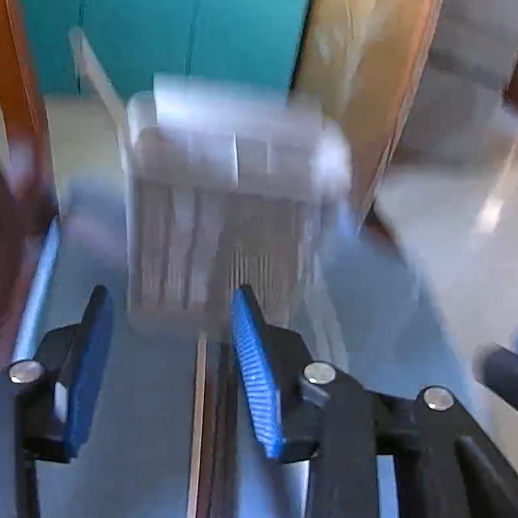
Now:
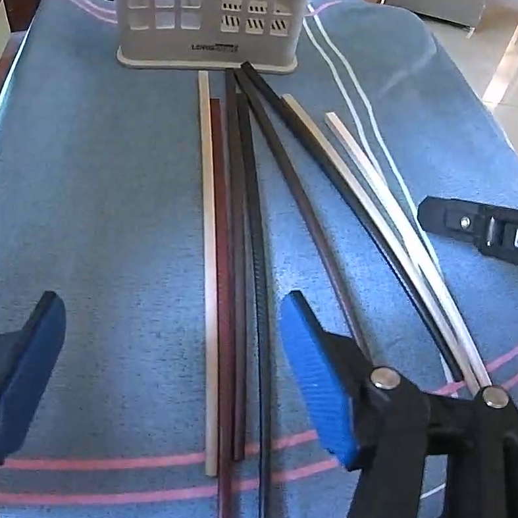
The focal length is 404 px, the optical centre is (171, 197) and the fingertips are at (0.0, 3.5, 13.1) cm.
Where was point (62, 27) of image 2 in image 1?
[81, 273]
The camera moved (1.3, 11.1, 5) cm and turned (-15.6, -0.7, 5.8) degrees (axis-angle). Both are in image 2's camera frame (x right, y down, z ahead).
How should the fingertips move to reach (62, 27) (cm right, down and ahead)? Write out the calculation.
Match in image 1: (81, 273)
Lens distortion: too large to triangulate
Depth: about 28.4 cm
Right of the camera: about -8.4 cm
Down from the camera: about -13.1 cm
From the fingertips = (right, down, depth) - fingertips = (-8.4, -13.1, 28.4) - (0.0, 3.5, 13.1) = (-8.4, -16.6, 15.3) cm
Would the fingertips close on that exact spot? no
